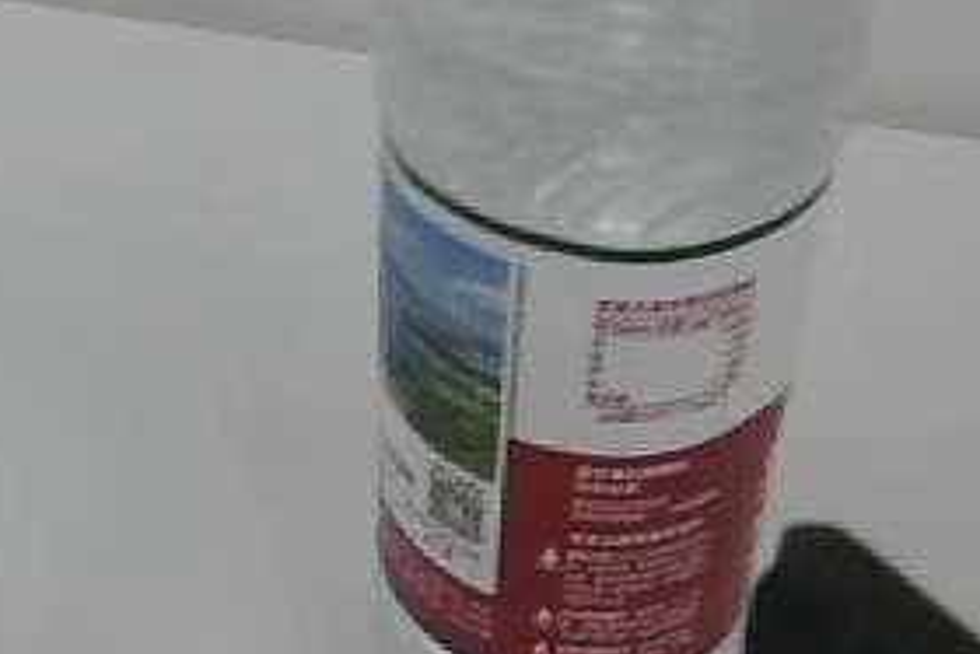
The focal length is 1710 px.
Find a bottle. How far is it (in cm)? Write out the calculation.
Position in the image: (617, 8)
Edge pixels: (383, 129), (841, 129)
Size in pixels = 841 - 383 = 458 px
Real size ≈ 5.9 cm
Distance from the camera = focal length · real size / size in pixels = 1710 · 5.9 / 458 = 22.0 cm
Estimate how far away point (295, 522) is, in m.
0.348
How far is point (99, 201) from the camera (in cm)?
43.6
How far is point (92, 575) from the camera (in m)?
0.338
